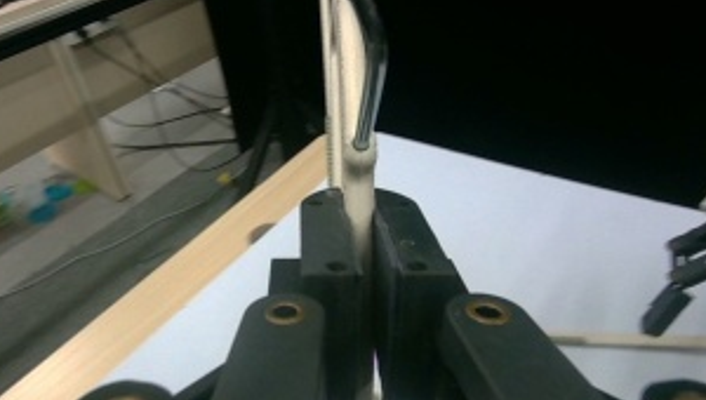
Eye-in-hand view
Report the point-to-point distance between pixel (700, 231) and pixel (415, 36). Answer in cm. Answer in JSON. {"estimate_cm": 81.4}
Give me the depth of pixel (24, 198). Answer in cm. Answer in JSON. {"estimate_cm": 181.2}
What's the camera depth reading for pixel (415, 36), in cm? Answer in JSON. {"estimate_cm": 109.1}
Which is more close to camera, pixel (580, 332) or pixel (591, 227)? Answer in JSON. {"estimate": "pixel (580, 332)"}
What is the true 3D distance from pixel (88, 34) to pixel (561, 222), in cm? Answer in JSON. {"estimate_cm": 144.0}
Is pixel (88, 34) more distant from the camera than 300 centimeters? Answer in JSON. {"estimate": false}
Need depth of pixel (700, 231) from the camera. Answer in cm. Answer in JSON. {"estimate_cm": 37.4}
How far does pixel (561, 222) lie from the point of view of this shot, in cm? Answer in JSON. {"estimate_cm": 59.3}
